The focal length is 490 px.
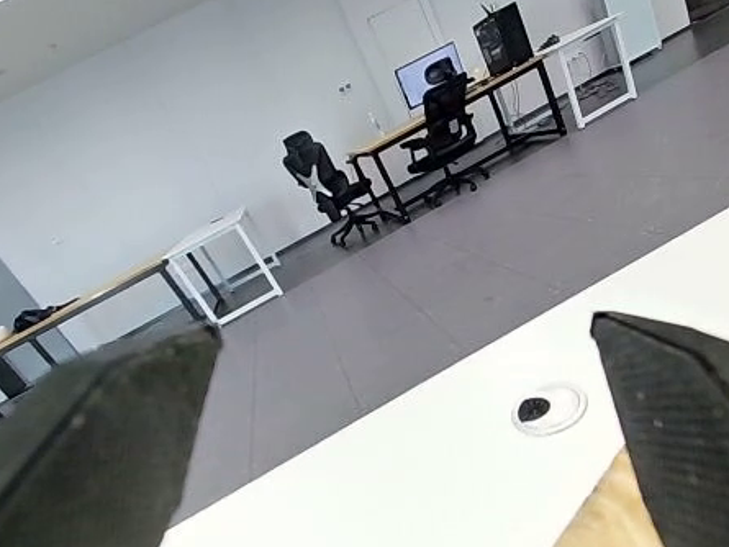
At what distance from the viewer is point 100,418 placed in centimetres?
6.3

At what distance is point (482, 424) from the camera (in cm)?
40.7

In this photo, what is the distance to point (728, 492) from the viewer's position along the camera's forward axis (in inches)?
2.26

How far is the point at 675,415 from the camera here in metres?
0.069

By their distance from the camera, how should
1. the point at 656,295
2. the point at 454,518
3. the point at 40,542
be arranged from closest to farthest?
1. the point at 40,542
2. the point at 454,518
3. the point at 656,295

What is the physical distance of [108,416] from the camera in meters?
0.064

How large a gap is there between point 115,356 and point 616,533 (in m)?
0.281

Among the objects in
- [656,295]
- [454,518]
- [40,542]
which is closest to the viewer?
[40,542]

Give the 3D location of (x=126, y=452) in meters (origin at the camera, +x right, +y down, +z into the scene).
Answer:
(-0.033, 0.025, 0.067)

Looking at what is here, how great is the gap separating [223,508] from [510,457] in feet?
0.924

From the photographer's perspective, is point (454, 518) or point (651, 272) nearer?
point (454, 518)

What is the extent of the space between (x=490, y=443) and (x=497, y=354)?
0.123m

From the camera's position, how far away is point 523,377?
44.0cm

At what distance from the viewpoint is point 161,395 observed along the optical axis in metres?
0.076

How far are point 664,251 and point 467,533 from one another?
0.386 m

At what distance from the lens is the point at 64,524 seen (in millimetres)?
56

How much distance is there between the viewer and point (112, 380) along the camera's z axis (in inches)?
2.59

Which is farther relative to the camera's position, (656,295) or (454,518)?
(656,295)

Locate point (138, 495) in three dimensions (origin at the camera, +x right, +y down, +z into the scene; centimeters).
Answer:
(-3.2, 3.2, 6.9)

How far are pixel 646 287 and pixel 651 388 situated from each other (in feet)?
1.544

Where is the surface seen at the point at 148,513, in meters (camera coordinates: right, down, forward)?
(-0.032, 0.035, 0.071)

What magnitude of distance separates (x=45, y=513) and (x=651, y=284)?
53.8cm
